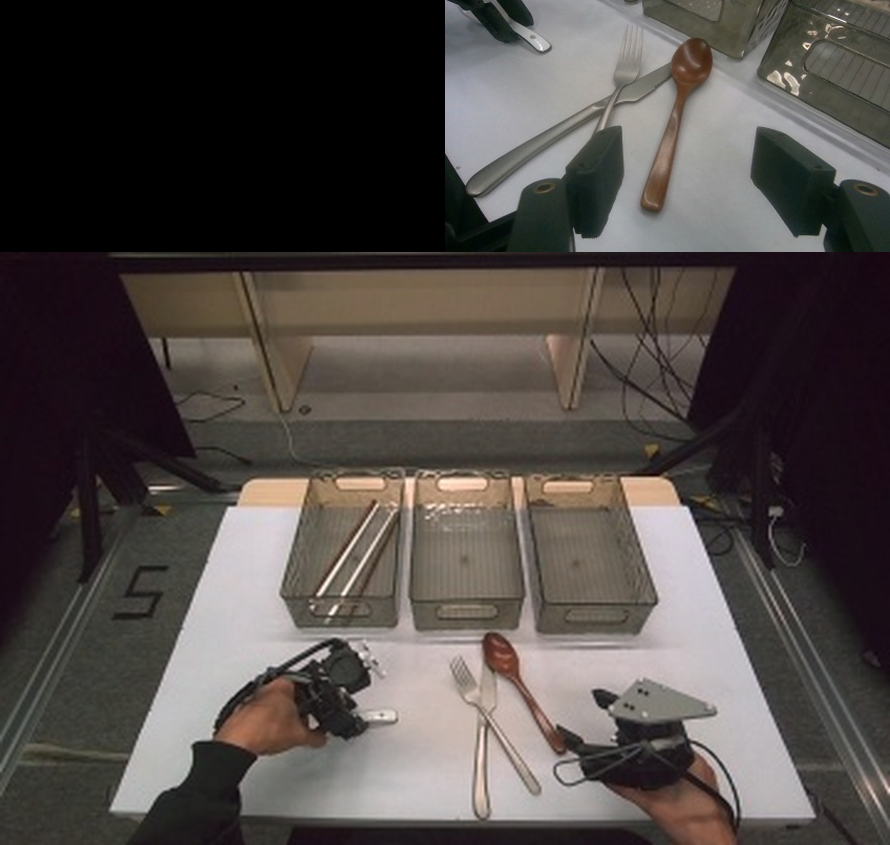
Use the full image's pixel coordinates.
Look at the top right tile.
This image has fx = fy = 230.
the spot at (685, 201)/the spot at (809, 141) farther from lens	The spot at (809, 141)
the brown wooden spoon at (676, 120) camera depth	7.5 inches
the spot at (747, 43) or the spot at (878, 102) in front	The spot at (878, 102)
